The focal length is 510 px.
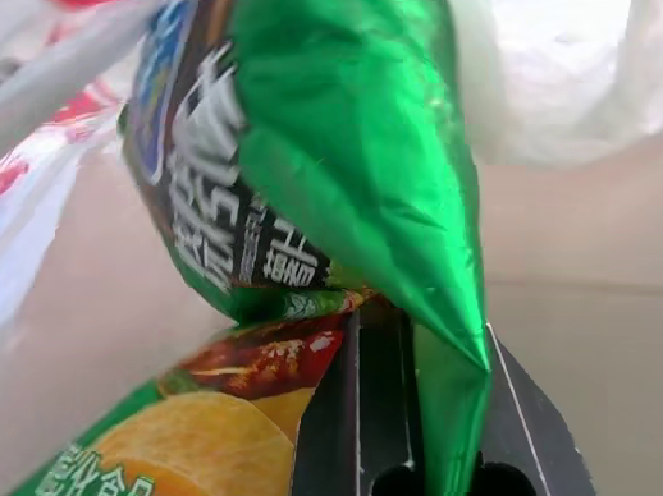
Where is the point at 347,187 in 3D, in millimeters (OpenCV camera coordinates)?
(2, -8, 65)

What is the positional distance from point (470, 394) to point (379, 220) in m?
0.024

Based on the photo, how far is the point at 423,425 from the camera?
6.2 centimetres

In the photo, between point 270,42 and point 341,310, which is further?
point 341,310

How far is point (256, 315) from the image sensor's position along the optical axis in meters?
0.119

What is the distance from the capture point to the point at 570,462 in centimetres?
5.8

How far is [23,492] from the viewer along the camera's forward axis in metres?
0.107

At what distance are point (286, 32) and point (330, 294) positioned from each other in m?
0.051

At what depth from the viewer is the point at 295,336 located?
0.352ft

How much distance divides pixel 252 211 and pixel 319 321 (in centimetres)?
2.9

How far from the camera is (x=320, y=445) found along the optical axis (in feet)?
0.202

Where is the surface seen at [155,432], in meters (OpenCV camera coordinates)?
(-0.035, 0.037, 0.100)

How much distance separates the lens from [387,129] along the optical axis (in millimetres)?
64

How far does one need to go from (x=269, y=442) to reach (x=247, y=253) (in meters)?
0.036

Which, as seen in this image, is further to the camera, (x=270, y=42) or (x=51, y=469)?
(x=51, y=469)

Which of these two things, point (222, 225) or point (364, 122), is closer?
point (364, 122)

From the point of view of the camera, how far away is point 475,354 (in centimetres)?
6.1

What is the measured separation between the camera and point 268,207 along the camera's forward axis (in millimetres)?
87

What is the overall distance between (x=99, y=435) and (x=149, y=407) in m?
0.012

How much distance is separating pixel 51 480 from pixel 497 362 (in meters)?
0.096

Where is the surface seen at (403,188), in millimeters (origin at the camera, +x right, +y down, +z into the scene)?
(9, -7, 62)
